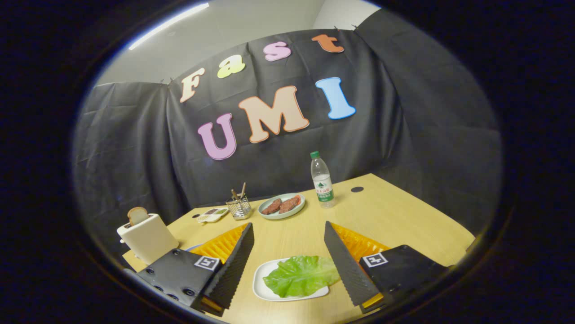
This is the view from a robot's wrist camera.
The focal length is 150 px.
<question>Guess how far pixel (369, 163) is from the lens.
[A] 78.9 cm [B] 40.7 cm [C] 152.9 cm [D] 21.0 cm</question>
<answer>A</answer>
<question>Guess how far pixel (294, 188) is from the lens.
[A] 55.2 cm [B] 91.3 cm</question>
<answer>B</answer>
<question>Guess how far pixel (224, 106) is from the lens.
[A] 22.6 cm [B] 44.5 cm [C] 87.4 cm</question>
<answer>C</answer>
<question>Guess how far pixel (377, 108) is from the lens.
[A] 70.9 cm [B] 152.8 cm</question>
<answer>A</answer>
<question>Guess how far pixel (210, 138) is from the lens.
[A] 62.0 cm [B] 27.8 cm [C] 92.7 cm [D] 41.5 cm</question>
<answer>C</answer>
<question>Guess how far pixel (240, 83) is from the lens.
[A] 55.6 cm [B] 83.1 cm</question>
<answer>B</answer>
